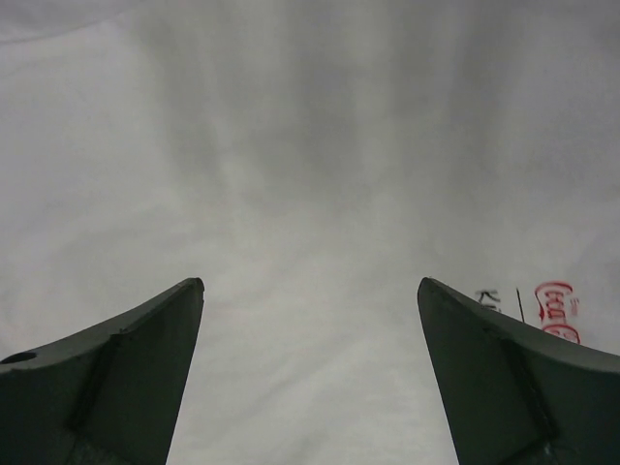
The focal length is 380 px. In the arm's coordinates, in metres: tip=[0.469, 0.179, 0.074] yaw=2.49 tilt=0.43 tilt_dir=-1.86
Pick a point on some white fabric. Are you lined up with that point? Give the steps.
White fabric: at (311, 157)
Spot straight below the gripper: (327, 226)
Gap right in the picture ≈ -0.007 m
Gap up in the picture ≈ 0.037 m
Picture right, in the arm's axes = (cos(yaw), sin(yaw)) = (cos(2.49), sin(2.49)) = (-0.795, 0.606)
Picture up, in the arm's axes = (-sin(yaw), cos(yaw)) = (-0.606, -0.795)
Move = gap right · picture right + gap up · picture up = -0.007 · (-0.795, 0.606) + 0.037 · (-0.606, -0.795) = (-0.017, -0.034) m
Target = tip + move = (0.469, 0.179) + (-0.017, -0.034) = (0.452, 0.145) m
Distance to move = √((-0.017)² + (-0.034)²) = 0.038 m
Lined up (within 0.02 m)? 0.038 ≥ 0.02, so no
